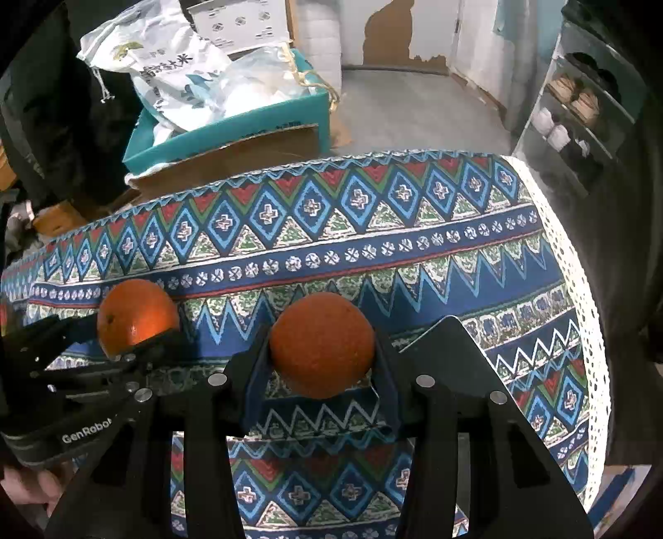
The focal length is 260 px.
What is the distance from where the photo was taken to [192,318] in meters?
0.174

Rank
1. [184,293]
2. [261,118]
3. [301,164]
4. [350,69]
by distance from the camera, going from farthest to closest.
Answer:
[350,69] → [261,118] → [301,164] → [184,293]

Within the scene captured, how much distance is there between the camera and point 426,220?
187 millimetres

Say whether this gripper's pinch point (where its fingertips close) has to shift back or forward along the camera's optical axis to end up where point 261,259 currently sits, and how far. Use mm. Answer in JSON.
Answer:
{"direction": "forward", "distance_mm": 56}

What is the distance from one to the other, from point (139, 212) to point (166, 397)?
0.202 meters

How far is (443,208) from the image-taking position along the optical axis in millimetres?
189

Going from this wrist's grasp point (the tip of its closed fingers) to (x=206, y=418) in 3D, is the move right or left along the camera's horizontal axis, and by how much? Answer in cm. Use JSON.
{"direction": "left", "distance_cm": 3.3}

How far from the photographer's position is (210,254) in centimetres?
18.6

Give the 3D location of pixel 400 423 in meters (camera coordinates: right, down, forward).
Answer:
(0.023, 0.044, 0.061)

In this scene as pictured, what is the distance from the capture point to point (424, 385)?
71 mm

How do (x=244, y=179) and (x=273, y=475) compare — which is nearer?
(x=273, y=475)

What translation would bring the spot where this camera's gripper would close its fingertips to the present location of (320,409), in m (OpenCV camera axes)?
(-0.001, 0.054, 0.017)

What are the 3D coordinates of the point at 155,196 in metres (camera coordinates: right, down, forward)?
(-0.298, -0.129, 0.379)

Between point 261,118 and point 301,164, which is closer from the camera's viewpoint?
point 301,164

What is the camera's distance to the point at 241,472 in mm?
126

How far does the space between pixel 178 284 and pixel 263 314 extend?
3.02 inches

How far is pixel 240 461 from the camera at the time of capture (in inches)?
5.13

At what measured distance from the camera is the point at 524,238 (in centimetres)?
16.5

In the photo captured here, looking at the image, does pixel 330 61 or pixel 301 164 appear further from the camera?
pixel 330 61

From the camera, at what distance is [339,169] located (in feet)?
0.645

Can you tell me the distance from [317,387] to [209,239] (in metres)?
0.146

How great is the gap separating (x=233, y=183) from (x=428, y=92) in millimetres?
1312

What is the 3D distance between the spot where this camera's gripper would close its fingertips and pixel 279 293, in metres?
0.060

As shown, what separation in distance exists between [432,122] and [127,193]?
113.7 cm

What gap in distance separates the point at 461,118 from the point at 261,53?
1.029 meters

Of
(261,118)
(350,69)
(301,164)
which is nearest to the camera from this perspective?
(301,164)

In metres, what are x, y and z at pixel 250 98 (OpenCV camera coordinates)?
(-0.112, -0.270, 0.333)
